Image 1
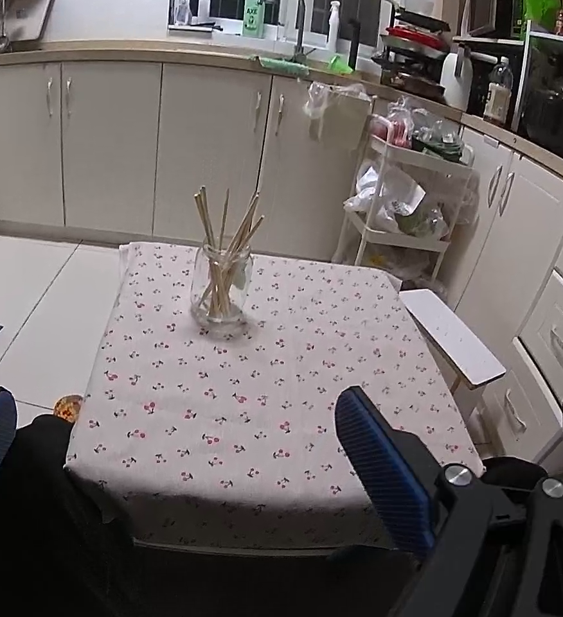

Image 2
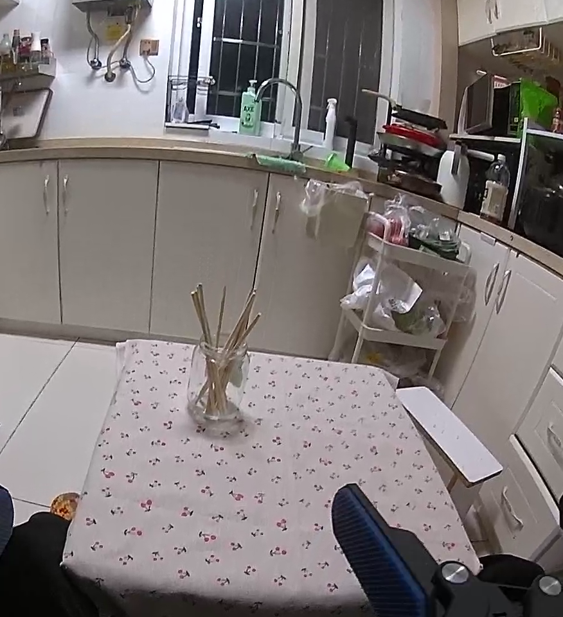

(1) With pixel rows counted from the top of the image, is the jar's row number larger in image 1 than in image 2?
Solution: no
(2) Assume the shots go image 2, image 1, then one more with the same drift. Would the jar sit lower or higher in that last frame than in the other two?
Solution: higher
